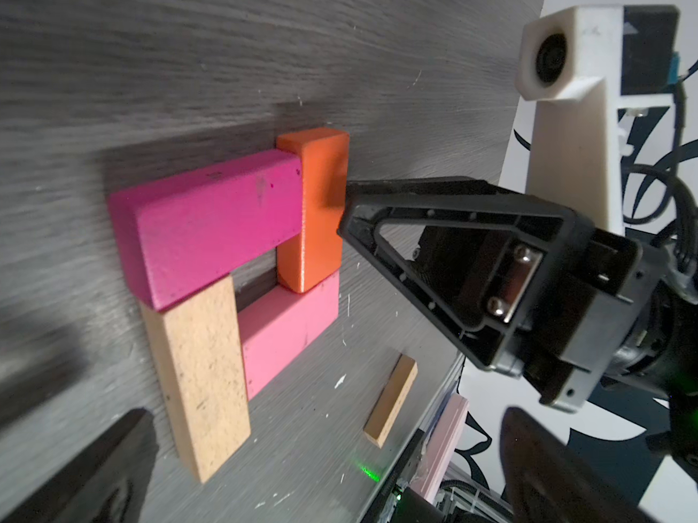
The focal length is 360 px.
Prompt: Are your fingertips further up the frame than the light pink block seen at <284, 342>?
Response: No.

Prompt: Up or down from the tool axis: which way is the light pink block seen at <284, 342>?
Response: down

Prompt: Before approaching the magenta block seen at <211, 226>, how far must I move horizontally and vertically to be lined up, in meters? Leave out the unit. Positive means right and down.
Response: -0.031, -0.042

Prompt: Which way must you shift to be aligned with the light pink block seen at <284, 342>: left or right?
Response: left

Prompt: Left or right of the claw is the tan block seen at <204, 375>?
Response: left

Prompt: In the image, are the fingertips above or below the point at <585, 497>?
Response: Above.

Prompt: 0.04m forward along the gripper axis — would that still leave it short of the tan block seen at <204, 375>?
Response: No.

